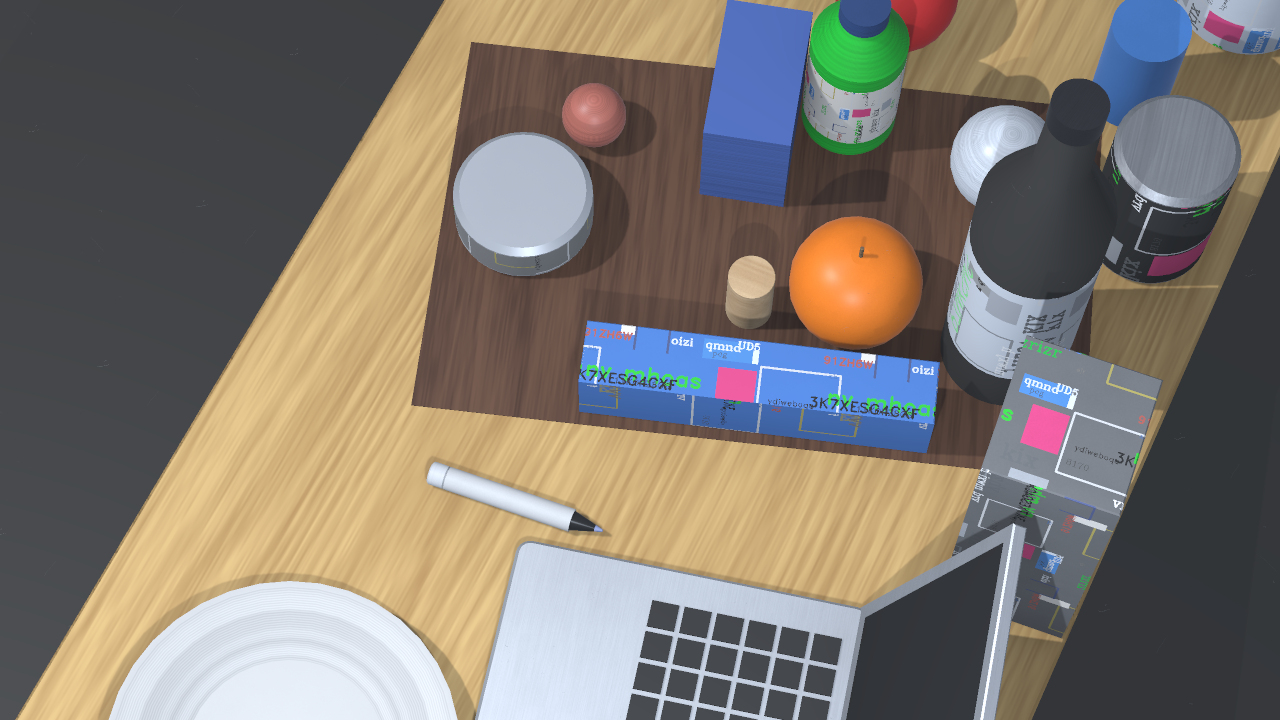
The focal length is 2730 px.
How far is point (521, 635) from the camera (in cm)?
156.1
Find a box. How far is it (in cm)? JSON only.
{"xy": [758, 386], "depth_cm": 158.7}
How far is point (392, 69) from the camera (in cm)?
280.0
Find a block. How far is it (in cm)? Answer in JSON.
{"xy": [754, 102], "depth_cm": 162.5}
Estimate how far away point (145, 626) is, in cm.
157.4
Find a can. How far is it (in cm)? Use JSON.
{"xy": [523, 203], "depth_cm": 164.7}
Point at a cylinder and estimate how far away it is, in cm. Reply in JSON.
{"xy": [750, 292], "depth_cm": 161.3}
